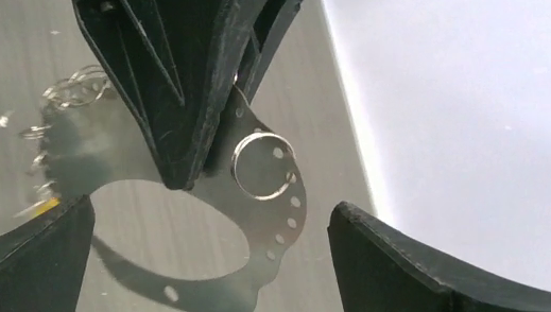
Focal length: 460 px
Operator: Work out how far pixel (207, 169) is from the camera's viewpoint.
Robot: ~17.0 cm
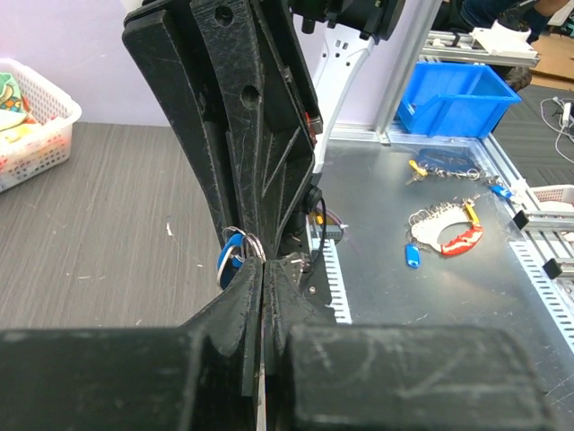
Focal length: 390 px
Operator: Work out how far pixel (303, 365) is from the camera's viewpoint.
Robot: ~3.4 cm
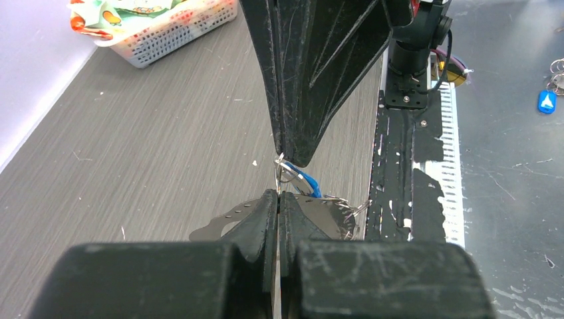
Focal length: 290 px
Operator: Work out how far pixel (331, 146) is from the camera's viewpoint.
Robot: ~48.6 cm
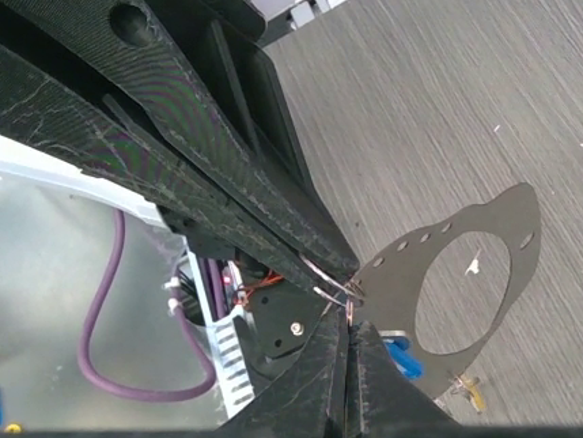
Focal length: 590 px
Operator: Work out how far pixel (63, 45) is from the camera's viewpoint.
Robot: ~13.7 cm
